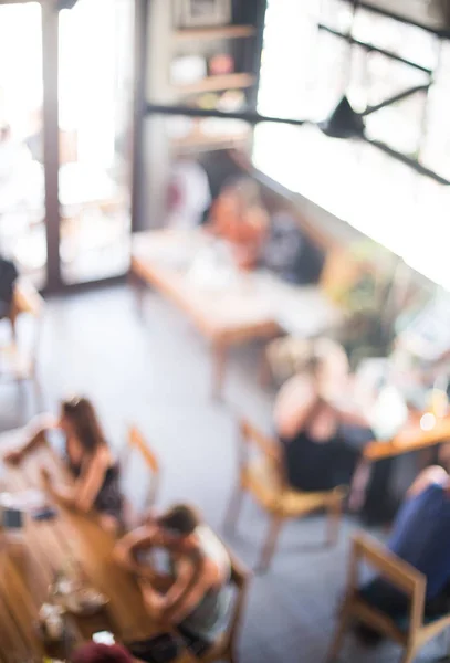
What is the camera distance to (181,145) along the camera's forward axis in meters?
7.30

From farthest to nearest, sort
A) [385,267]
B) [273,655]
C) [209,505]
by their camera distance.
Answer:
[385,267]
[209,505]
[273,655]

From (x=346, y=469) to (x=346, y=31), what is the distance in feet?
10.0

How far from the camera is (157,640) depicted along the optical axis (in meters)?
3.67

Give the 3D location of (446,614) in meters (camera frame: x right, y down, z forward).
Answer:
(1.01, 1.30, 4.28)

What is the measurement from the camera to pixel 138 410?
606cm

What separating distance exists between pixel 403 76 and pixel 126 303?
2.68 meters

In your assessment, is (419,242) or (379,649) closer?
(379,649)

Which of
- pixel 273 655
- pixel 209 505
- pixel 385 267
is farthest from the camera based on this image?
pixel 385 267

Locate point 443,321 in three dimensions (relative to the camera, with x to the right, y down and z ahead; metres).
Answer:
(1.35, -0.06, 5.76)

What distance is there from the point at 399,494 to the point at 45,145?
341 centimetres

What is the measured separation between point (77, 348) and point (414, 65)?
293 cm

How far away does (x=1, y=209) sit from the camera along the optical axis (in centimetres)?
682

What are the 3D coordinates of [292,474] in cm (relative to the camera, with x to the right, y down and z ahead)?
(36, 75, 492)

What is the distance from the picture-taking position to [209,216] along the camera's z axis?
738 cm

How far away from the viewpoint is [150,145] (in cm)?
722

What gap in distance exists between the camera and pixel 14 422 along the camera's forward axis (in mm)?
5852

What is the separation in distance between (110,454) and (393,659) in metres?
1.70

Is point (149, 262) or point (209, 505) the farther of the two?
point (149, 262)

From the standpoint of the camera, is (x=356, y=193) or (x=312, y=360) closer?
(x=312, y=360)

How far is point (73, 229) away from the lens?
7191 mm

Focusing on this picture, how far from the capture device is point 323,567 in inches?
198

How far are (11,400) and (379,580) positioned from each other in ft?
9.22
